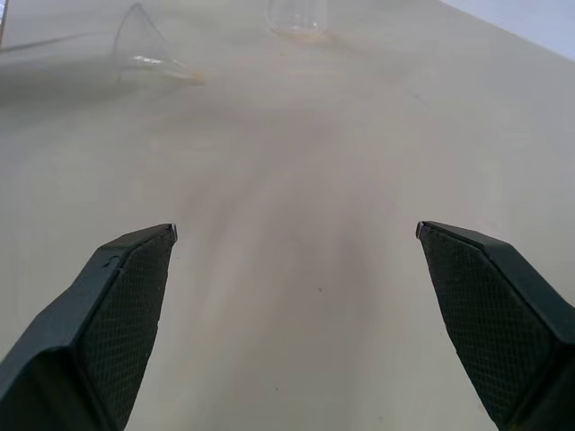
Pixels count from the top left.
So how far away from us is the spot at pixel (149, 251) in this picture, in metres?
0.083m
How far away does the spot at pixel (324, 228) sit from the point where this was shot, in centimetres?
21.4cm
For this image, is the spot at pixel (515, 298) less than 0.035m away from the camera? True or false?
false
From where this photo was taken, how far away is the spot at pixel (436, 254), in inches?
3.7in
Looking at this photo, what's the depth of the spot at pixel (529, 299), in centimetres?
6.1cm
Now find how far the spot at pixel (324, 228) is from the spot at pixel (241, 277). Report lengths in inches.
2.4in
